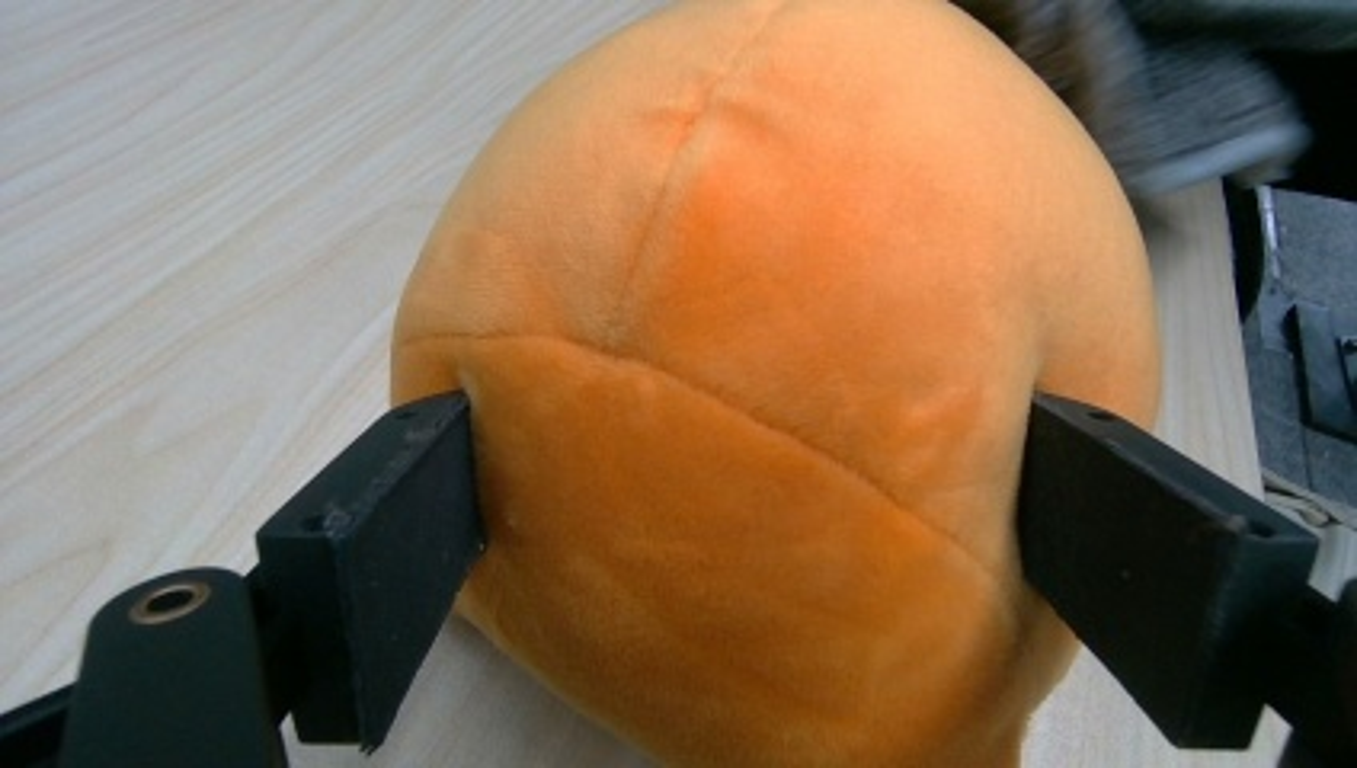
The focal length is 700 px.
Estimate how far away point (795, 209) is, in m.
0.08
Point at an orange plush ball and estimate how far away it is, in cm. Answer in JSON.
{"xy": [769, 398], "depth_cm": 7.6}
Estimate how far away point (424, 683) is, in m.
0.13
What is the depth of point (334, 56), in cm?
27.7
